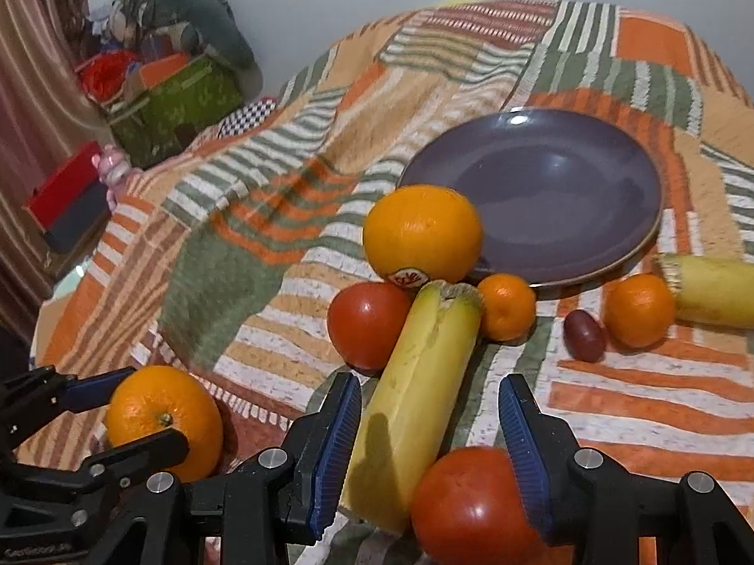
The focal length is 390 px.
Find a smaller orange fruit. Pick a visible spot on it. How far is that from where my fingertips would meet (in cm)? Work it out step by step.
Where the fingertips would meet: at (429, 398), depth ≈ 12.9 cm
Smaller orange fruit: at (509, 298), depth ≈ 18.6 cm
Ahead = object depth − fingertip depth = 18.6 − 12.9 = 5.7 cm
Right of the fingertips ≈ 3.9 cm
Down from the fingertips ≈ -3.3 cm
Distance = √(ahead² + right² + down²) = √(5.7² + 3.9² + (-3.3)²) = 7.7 cm
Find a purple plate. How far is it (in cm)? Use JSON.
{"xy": [565, 193], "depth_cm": 25.6}
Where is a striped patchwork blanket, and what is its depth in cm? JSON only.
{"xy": [223, 258], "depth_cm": 27.2}
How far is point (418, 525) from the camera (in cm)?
11.8
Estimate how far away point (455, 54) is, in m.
0.431
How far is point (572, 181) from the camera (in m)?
0.262
